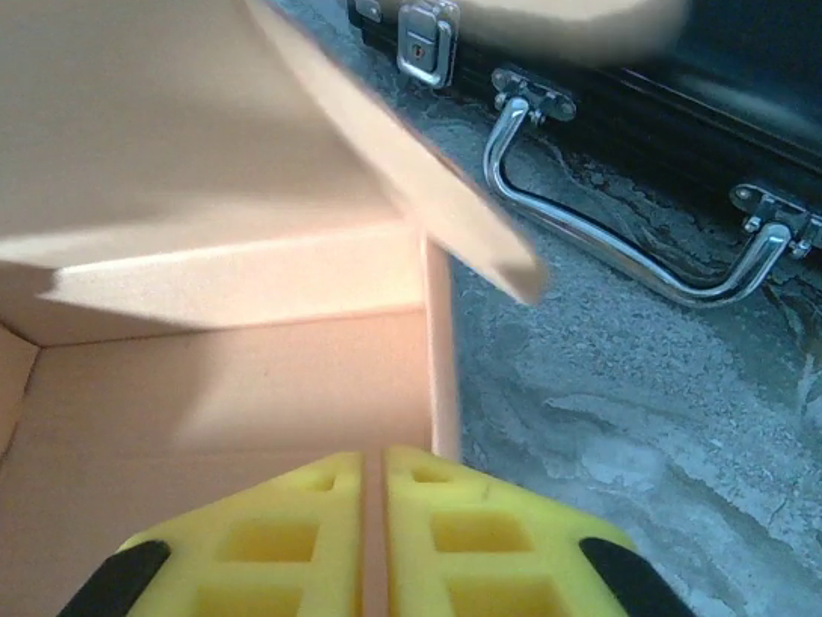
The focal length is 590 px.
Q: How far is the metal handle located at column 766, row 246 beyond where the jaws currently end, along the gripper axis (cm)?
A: ~10.0 cm
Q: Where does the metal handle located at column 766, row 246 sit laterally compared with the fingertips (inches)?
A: right by 5.0 in
